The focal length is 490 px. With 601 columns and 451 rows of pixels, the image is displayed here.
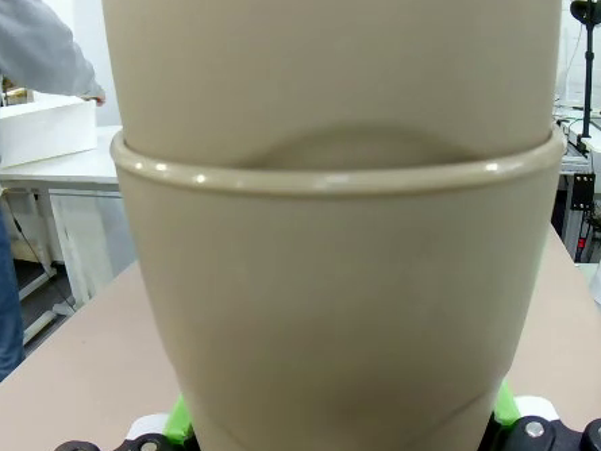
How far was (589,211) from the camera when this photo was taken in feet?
6.38

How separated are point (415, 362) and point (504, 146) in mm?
34

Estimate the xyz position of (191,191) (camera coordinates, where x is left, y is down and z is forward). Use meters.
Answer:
(0.014, -0.004, 0.061)

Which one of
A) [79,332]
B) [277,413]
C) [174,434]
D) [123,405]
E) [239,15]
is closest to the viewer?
[239,15]

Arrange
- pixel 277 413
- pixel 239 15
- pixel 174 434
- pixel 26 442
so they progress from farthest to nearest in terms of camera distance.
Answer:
pixel 26 442
pixel 174 434
pixel 277 413
pixel 239 15

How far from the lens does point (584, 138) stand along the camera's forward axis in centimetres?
195.4

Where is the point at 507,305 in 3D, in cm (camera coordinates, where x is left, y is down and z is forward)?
(-3.3, 1.3, 7.4)

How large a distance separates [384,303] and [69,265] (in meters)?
2.43

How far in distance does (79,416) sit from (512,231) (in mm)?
415

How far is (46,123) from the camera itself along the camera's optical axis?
1.26 meters

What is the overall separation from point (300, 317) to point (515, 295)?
1.42 inches

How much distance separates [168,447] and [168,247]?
0.170ft

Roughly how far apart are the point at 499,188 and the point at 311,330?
3.2 centimetres

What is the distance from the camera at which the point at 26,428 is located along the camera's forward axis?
0.35m

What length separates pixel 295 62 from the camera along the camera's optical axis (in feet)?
0.18

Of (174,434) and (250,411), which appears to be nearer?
(250,411)

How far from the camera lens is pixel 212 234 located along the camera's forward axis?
0.06 metres

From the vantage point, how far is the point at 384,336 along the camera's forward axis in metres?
0.07

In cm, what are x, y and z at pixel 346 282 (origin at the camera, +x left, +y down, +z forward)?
(-0.6, 0.7, 6.3)

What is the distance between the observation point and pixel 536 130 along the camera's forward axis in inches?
2.47

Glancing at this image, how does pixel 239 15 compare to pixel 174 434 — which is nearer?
pixel 239 15

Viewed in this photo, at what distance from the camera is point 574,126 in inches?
84.12

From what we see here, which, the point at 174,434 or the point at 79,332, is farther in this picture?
the point at 79,332
